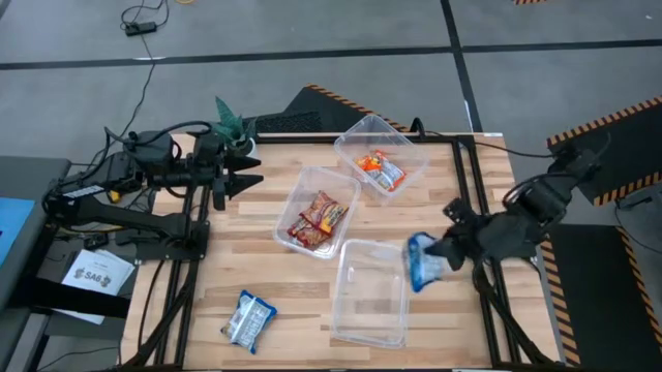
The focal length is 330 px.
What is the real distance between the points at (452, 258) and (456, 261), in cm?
0.9
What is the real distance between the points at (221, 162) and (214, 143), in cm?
8.3
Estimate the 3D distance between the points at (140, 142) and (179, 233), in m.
0.408
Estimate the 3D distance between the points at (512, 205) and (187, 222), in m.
0.808
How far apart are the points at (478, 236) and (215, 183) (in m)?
0.502
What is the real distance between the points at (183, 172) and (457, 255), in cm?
53.4
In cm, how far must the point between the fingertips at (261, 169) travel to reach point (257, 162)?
2.5
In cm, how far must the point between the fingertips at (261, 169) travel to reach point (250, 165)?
3.2
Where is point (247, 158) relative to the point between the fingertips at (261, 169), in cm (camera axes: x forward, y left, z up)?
0.7, 3.0, 2.5
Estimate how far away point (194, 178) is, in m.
0.635
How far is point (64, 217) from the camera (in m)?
0.702
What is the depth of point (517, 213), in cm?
57.1
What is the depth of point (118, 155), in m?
0.609
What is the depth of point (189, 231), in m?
0.928
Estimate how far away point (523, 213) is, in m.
0.568
